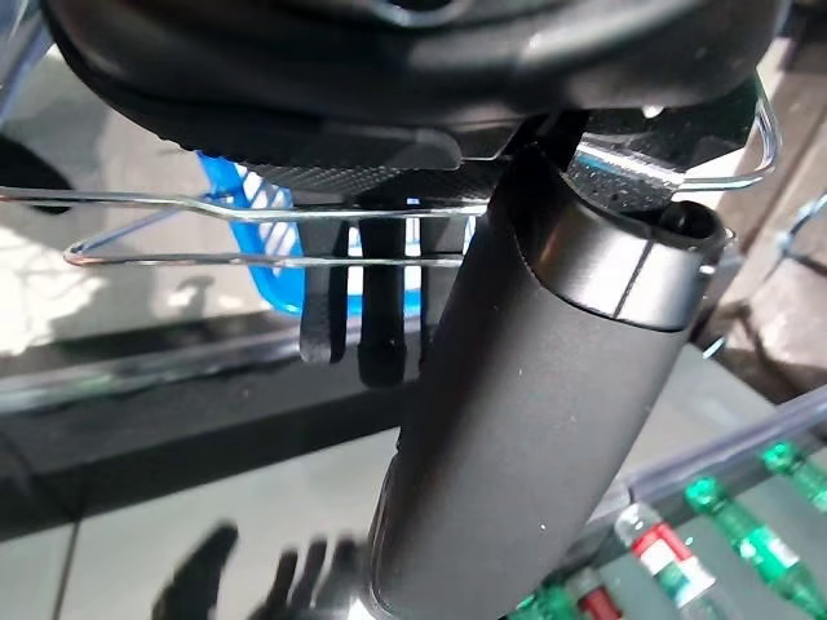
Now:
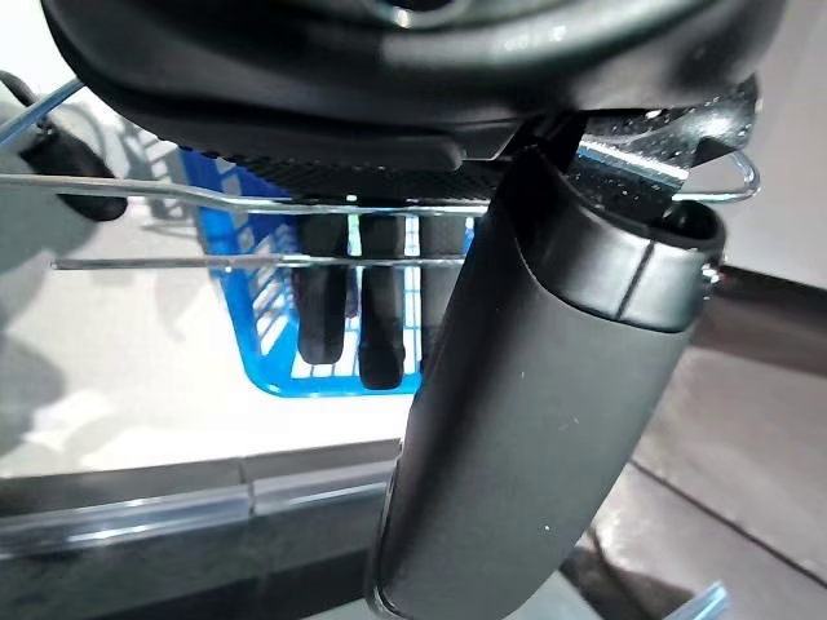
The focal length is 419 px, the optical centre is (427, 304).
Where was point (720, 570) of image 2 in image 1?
out of view
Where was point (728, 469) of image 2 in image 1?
out of view
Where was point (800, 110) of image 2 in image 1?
out of view
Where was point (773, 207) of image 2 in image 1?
out of view
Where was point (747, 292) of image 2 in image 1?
out of view
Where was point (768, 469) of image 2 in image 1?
out of view
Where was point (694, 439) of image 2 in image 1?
out of view
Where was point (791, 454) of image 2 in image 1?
out of view
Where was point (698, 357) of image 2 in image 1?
out of view
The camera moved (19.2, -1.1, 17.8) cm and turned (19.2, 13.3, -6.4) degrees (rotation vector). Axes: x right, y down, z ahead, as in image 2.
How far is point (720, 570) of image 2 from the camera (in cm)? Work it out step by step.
Same point in image 1: out of view, so can't triangulate
Estimated depth ≈ 105.4 cm
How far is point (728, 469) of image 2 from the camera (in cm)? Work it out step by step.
Same point in image 1: out of view, so can't triangulate
Estimated depth ≈ 102.3 cm
